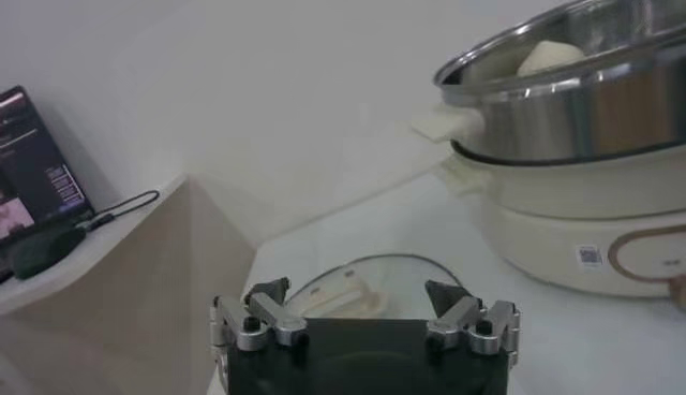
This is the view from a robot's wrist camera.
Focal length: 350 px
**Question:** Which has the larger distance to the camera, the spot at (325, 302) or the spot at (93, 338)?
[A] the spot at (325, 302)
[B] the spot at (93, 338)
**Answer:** B

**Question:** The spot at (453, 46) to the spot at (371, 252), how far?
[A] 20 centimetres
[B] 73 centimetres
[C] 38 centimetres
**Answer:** C

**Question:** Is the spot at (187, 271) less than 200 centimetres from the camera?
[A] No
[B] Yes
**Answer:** B

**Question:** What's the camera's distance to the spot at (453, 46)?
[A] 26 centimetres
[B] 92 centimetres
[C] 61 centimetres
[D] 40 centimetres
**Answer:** C

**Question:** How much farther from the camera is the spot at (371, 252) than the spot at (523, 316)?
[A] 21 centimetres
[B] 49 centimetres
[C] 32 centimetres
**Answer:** A

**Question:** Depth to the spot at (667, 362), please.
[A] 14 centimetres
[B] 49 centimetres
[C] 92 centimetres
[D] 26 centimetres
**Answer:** D

